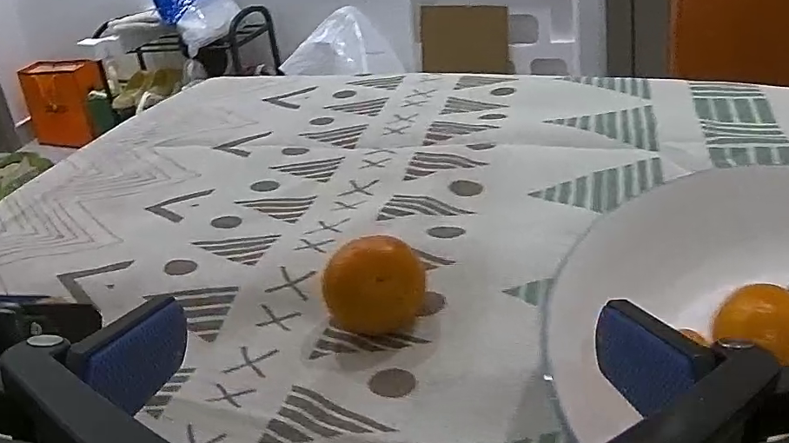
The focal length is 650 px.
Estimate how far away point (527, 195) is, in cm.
33.6
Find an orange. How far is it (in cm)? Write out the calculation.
Position in the image: (376, 277)
Edge pixels: (321, 284), (425, 284)
Apparent size = 425 - 321 = 104 px
Actual size ≈ 4.2 cm
Distance = focal length · actual size / apparent size = 650 · 4.2 / 104 = 26.2 cm
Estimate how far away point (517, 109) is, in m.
0.435
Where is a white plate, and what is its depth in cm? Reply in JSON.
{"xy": [709, 234], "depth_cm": 24.8}
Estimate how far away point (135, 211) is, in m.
0.386
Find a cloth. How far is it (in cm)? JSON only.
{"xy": [222, 198], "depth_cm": 38.4}
